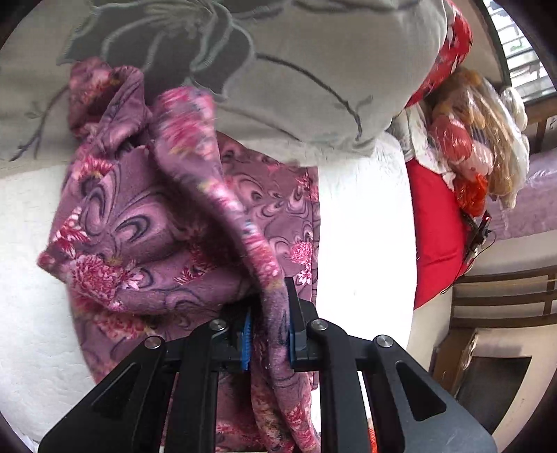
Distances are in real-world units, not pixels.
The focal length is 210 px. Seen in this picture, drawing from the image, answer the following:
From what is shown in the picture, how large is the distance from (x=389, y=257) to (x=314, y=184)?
0.20 metres

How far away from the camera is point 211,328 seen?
0.253 ft

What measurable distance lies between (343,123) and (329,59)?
0.10 meters

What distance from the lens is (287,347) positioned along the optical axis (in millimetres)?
77

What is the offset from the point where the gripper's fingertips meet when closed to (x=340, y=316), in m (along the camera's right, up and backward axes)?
(0.096, -0.087, -0.142)

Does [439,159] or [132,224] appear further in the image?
[439,159]

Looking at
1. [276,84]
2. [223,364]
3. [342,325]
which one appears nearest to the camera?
[223,364]

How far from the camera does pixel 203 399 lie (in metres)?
0.04

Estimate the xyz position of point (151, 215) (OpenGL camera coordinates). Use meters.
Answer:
(-0.063, 0.007, -0.099)

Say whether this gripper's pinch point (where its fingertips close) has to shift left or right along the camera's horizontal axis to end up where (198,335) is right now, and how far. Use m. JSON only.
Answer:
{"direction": "left", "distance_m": 0.028}

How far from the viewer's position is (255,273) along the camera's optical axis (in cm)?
8.6

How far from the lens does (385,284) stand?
322mm

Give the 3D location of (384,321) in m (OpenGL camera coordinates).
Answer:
(0.197, -0.161, -0.316)

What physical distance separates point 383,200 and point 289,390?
34.9 cm

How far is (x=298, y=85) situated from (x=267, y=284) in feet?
0.65

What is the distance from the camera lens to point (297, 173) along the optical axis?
0.828 ft

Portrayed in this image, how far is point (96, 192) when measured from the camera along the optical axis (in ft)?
0.30

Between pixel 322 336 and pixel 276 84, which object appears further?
pixel 276 84

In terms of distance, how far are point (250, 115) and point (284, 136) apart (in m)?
0.06

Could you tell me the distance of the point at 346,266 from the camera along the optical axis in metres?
0.29

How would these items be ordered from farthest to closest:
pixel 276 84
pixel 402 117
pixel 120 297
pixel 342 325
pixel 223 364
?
1. pixel 402 117
2. pixel 342 325
3. pixel 276 84
4. pixel 120 297
5. pixel 223 364

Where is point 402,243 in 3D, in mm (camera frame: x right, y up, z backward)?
(252, -26, -359)

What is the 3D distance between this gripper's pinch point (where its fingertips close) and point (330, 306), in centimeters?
17.3

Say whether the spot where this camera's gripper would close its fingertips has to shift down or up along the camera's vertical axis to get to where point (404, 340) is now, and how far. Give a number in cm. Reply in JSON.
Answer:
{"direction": "down", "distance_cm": 20.1}

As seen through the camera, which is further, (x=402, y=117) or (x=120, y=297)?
(x=402, y=117)

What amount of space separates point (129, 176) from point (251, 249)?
0.08m

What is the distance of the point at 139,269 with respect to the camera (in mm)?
105
